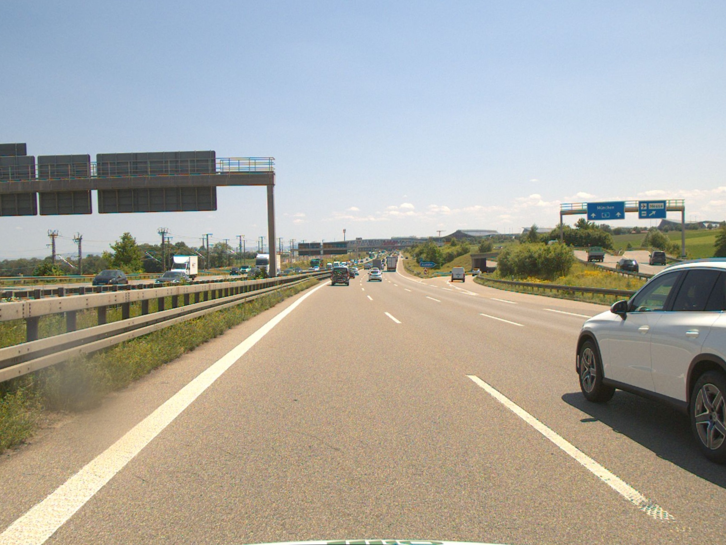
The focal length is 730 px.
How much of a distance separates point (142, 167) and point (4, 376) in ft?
165

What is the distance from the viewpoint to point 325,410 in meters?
8.19

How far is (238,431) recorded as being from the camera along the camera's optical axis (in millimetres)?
7135

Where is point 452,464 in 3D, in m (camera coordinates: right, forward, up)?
(0.73, 6.02, -1.50)

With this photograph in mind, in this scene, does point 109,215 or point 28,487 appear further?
point 109,215

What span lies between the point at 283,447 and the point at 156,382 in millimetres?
4236

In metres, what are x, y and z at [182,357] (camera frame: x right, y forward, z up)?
(-3.12, 12.63, -1.40)

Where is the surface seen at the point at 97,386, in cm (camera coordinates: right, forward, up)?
(-294, 803, -120)

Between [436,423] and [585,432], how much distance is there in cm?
148

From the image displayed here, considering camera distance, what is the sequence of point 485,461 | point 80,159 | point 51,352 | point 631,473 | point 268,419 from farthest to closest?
point 80,159
point 51,352
point 268,419
point 485,461
point 631,473

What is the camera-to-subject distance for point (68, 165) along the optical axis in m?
54.7

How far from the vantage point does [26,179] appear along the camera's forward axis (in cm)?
5507

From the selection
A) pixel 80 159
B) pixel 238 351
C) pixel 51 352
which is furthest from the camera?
pixel 80 159

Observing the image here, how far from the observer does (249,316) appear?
928 inches

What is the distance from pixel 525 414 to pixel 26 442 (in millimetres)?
5065

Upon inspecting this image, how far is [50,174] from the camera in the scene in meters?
53.8

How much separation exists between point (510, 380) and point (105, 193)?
1956 inches

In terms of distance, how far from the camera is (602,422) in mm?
7801

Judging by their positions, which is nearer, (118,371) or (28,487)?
(28,487)

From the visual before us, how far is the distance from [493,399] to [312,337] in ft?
29.1

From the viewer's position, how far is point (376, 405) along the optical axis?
28.4ft

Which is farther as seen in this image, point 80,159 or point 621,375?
point 80,159

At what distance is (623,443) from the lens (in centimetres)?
683
